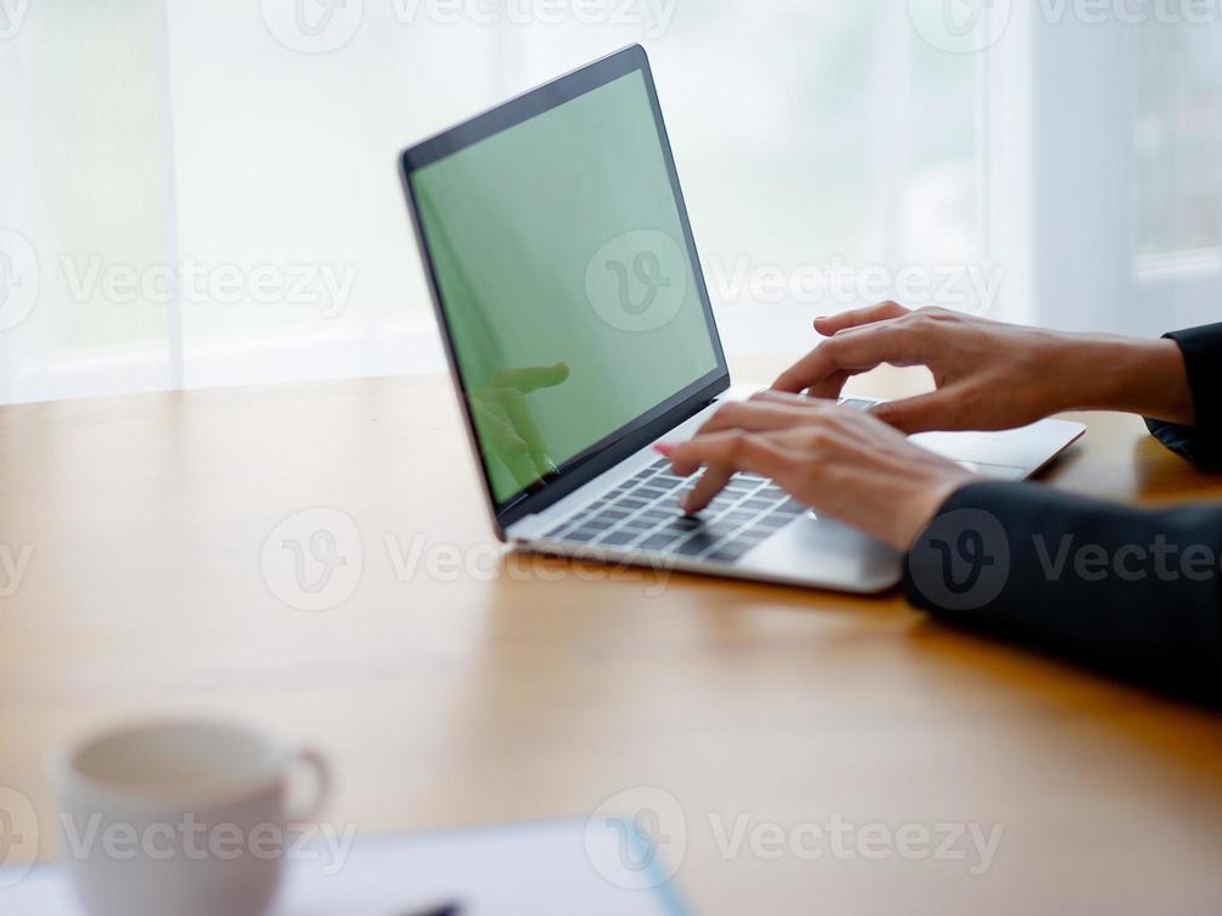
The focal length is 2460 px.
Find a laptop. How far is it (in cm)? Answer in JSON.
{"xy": [612, 342], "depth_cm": 140.7}
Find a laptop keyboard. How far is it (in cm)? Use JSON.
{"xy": [679, 529], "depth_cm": 128.4}
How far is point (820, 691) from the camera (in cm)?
110.7
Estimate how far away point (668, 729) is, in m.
1.080
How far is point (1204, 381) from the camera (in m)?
1.393
